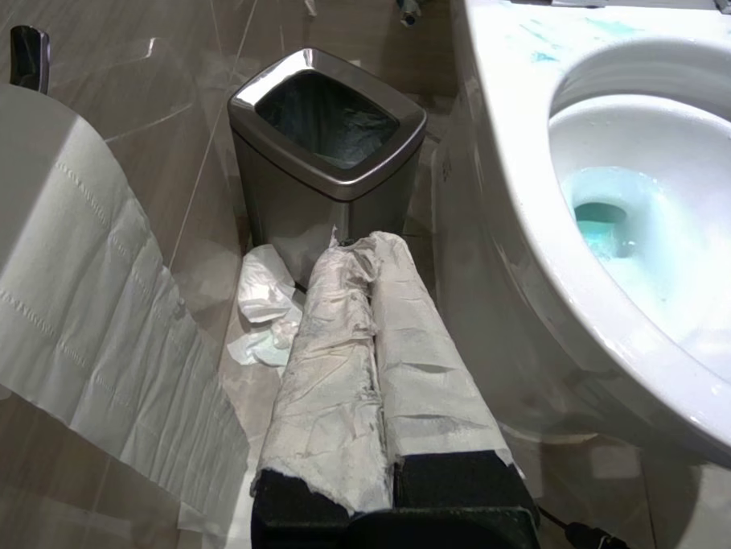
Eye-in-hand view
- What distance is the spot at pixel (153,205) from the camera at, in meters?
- Approximately 0.482 meters.
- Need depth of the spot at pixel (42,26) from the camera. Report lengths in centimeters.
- 28.6 centimeters from the camera.
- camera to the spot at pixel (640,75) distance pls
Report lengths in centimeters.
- About 59.9 centimeters from the camera.
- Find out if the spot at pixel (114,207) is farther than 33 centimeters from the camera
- no
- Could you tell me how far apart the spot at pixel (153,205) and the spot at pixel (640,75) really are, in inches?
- Best guess: 21.0 inches.
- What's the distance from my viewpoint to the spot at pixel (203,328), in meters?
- Somewhere near 0.699 meters.
